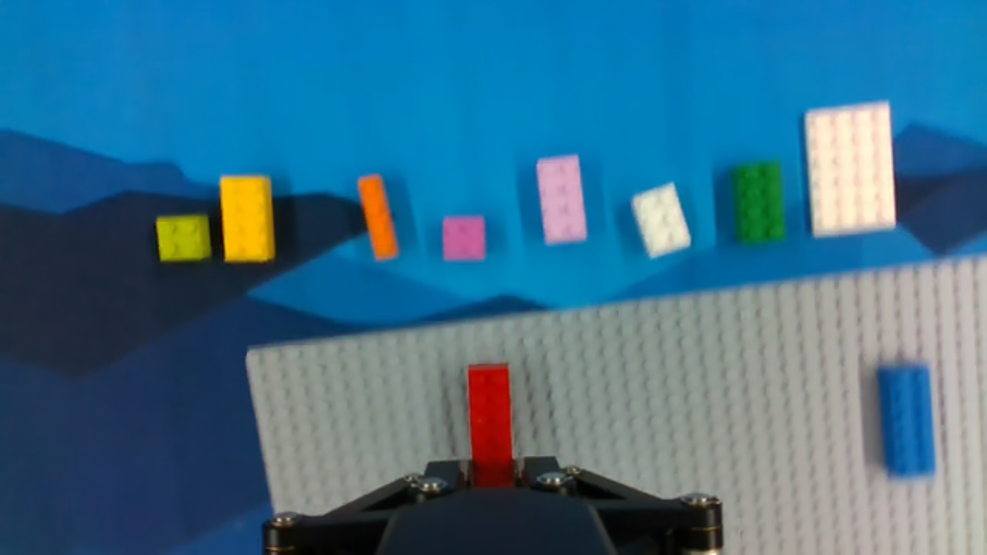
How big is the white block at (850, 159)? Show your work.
Physical size ~ 5.0 cm
Edges: (846, 106), (856, 232)
Size in the image = sqrt((856 - 846)**2 + (232 - 106)**2) = 126 px
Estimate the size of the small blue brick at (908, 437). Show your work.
Physical size ~ 4.6 cm
Edges: (903, 367), (912, 477)
Size in the image = sqrt((912 - 903)**2 + (477 - 367)**2) = 110 px
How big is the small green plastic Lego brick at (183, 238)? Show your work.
Physical size ~ 1.7 cm
Edges: (182, 216), (185, 261)
Size in the image = sqrt((185 - 182)**2 + (261 - 216)**2) = 45 px
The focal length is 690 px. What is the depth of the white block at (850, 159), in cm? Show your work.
Distance from the camera = focal length * physical size / size in the image = 690 * 5.0 / 126 = 27.4 cm
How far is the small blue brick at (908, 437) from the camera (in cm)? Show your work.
Distance from the camera = focal length * physical size / size in the image = 690 * 4.6 / 110 = 28.9 cm
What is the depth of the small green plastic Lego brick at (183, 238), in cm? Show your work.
Distance from the camera = focal length * physical size / size in the image = 690 * 1.7 / 45 = 26.1 cm
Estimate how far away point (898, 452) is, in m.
0.283
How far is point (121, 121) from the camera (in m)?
0.276
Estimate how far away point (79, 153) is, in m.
0.277
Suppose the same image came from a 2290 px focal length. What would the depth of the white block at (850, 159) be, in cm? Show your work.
Distance from the camera = focal length * physical size / size in the image = 2290 * 5.0 / 126 = 90.9 cm
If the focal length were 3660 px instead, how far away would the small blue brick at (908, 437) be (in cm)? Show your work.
Distance from the camera = focal length * physical size / size in the image = 3660 * 4.6 / 110 = 153.1 cm
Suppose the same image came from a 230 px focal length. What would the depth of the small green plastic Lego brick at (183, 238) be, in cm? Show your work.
Distance from the camera = focal length * physical size / size in the image = 230 * 1.7 / 45 = 8.7 cm
